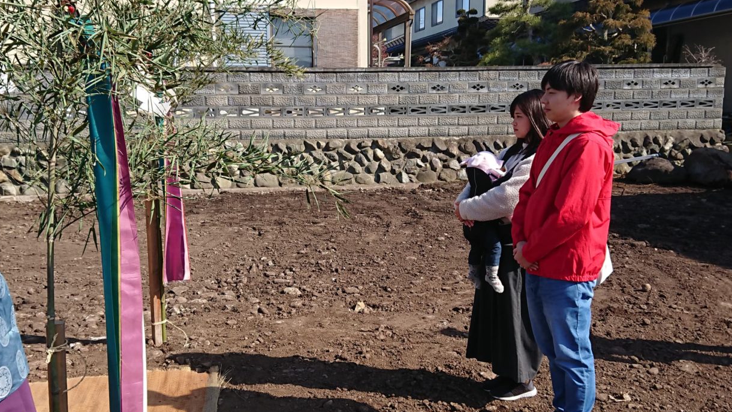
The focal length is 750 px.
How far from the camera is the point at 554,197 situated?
125 inches

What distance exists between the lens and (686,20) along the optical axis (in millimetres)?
17625

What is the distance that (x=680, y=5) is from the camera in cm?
1854

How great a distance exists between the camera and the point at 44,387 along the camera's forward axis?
4.14m

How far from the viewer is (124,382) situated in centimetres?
238

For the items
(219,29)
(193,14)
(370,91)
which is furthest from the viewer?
(370,91)

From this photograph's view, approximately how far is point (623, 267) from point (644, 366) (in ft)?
7.72

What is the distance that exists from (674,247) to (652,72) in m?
5.33

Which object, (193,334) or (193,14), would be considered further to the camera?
(193,334)

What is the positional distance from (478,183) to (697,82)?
384 inches

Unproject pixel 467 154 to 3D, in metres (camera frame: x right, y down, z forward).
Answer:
(1.56, -0.79, 11.56)

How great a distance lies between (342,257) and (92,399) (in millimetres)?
3514

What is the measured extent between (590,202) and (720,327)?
2835 mm

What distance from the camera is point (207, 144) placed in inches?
122

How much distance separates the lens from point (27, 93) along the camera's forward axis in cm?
218

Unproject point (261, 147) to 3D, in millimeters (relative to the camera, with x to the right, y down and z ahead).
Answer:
(-441, -245, 3126)

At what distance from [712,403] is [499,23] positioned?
14782mm

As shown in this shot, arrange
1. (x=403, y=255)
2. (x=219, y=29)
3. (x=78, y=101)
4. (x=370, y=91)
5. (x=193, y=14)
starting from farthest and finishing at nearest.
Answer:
(x=370, y=91) → (x=403, y=255) → (x=219, y=29) → (x=193, y=14) → (x=78, y=101)

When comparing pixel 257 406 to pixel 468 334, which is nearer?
pixel 257 406

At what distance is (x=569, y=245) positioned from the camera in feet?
10.4

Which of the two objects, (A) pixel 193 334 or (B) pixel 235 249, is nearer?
(A) pixel 193 334

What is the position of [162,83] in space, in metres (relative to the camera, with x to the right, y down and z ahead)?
(-0.92, -0.55, 3.37)

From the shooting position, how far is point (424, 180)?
11481 mm
